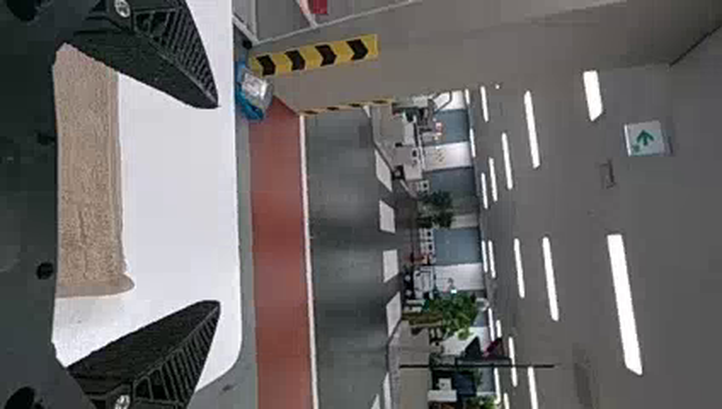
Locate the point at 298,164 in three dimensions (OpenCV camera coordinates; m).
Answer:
(-0.556, -0.315, 3.036)

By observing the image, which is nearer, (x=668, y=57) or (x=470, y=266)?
(x=668, y=57)

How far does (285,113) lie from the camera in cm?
283.0

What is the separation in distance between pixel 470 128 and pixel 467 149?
2.144 feet

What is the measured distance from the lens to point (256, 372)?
6.802 ft

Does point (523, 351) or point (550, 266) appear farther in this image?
point (523, 351)

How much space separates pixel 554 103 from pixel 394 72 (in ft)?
11.538

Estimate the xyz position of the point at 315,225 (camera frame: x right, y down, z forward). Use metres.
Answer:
(-0.453, 0.204, 3.303)

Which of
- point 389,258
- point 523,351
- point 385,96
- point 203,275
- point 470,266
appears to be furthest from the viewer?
point 470,266

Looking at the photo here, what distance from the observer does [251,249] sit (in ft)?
7.037

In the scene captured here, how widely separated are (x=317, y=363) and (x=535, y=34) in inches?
110.21

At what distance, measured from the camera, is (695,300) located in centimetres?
247.5

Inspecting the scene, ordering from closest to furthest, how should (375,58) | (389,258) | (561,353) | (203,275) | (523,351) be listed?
(203,275)
(375,58)
(561,353)
(389,258)
(523,351)

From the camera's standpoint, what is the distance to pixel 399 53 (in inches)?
84.76

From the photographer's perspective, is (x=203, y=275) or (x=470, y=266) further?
(x=470, y=266)

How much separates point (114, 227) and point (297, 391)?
104.17 inches

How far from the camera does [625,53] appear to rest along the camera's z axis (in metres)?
2.313

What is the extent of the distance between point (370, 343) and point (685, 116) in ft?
13.263

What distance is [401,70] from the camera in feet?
7.737

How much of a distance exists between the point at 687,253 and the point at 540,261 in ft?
13.197

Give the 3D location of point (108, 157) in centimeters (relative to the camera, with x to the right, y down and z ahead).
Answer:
(-20.7, -3.6, 29.4)

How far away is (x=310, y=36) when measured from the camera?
6.994 ft

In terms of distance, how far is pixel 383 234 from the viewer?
6942mm
